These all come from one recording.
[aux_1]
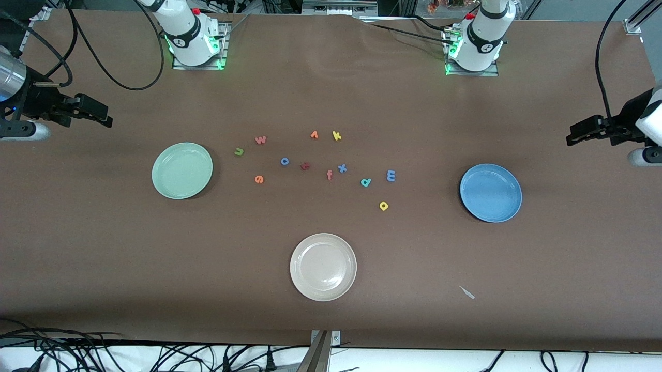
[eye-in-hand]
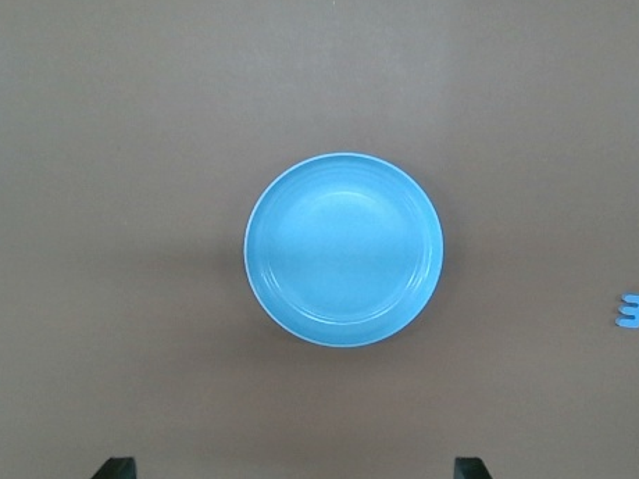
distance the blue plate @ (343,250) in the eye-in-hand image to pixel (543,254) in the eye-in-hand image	21.1 centimetres
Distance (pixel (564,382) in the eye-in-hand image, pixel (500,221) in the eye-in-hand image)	20.0 centimetres
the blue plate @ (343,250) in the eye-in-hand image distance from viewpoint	55.0 centimetres
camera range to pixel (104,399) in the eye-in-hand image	58.4 centimetres
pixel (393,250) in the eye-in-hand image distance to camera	54.9 centimetres
